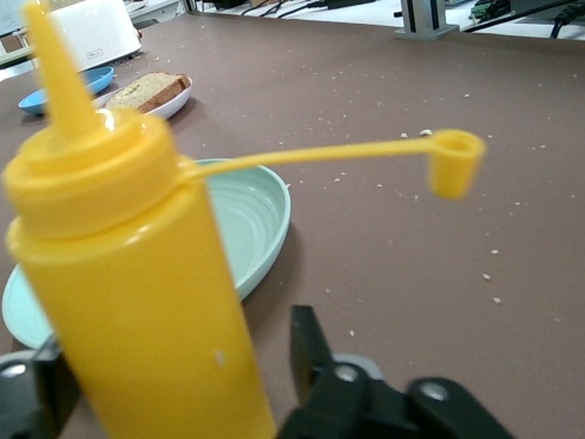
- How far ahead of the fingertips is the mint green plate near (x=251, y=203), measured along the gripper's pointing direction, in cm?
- Approx. 17.0 centimetres
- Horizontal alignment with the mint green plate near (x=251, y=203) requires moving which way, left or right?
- Right
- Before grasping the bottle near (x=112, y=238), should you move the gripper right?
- No
